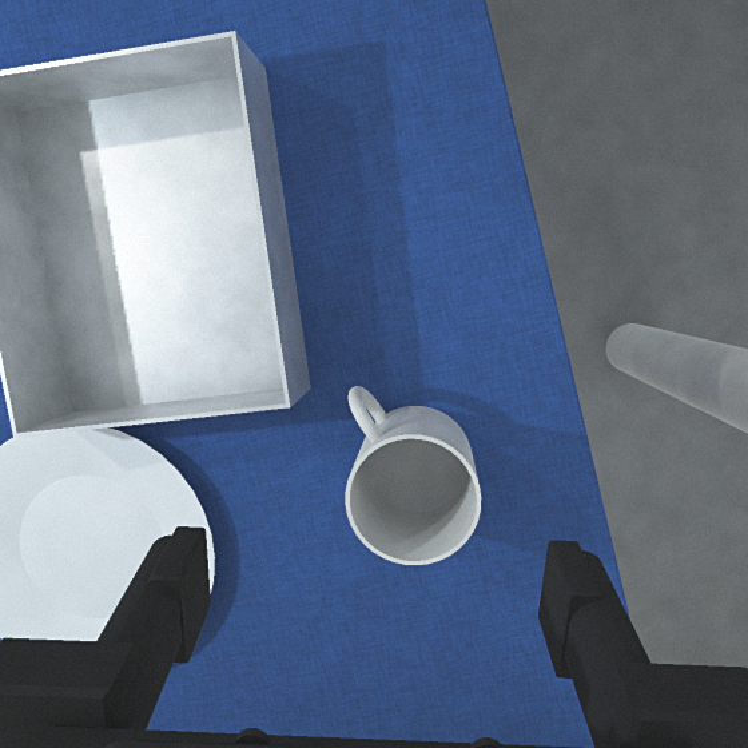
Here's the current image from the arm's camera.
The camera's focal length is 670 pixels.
Would a 10 inches advance of the TCP along its approach vector fall short of the mug? yep
How far off is point (251, 86) from the hand's fingertips (inches)? 15.8 inches
For the next grasp on the mug, shift left or shift right? right
